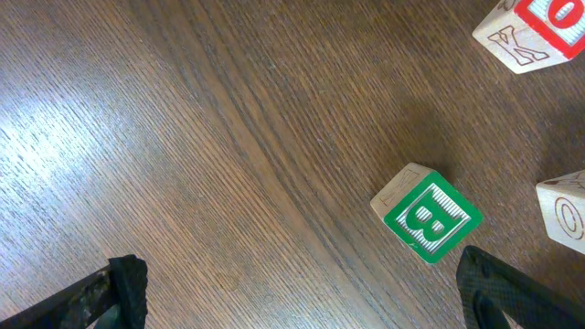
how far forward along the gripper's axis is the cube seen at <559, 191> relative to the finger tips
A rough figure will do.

5 centimeters in the pointing direction.

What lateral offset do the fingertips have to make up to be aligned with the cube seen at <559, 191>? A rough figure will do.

My estimate is 12 centimeters right.

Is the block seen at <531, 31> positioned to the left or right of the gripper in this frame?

I'd say right.

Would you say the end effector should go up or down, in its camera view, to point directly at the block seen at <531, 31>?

Up, in the image.

